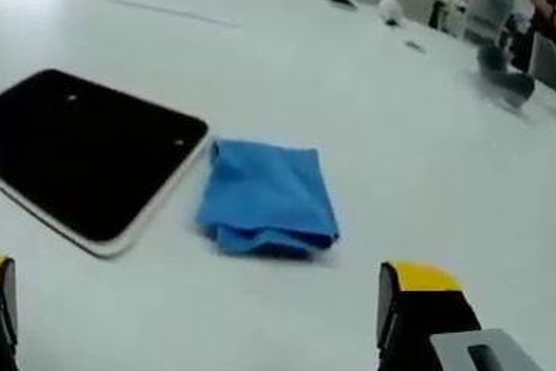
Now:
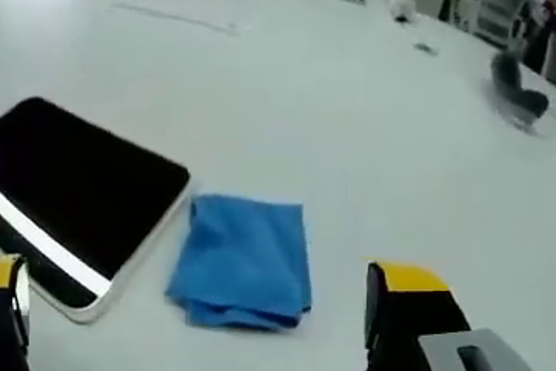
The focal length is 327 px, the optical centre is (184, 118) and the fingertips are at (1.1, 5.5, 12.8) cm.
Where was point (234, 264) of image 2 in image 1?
[260, 193]
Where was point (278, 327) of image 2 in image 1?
[309, 248]
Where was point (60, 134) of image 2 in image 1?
[77, 100]
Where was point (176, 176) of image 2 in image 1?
[195, 128]
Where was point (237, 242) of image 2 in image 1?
[260, 177]
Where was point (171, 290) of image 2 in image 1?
[200, 217]
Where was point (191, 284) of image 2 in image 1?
[220, 211]
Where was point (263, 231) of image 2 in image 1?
[284, 168]
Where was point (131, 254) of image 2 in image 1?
[155, 193]
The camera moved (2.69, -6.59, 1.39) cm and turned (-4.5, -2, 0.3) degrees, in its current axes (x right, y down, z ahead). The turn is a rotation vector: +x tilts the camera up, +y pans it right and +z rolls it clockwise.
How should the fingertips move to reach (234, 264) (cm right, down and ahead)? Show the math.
In image 1: (260, 193)
Lens distortion: too large to triangulate
Depth ≈ 21.1 cm
Right of the camera ≈ 3.5 cm
Down from the camera ≈ 10.2 cm
From the fingertips = (right, down, depth) - fingertips = (3.5, 10.2, 21.1) - (1.1, 5.5, 12.8) = (2.4, 4.7, 8.3) cm
Between the fingers? no
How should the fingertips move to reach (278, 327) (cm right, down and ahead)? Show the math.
In image 1: (309, 248)
Lens distortion: too large to triangulate
Depth ≈ 18.7 cm
Right of the camera ≈ 6.5 cm
Down from the camera ≈ 14.5 cm
From the fingertips = (right, down, depth) - fingertips = (6.5, 14.5, 18.7) - (1.1, 5.5, 12.8) = (5.4, 9.0, 5.9) cm
Between the fingers? no
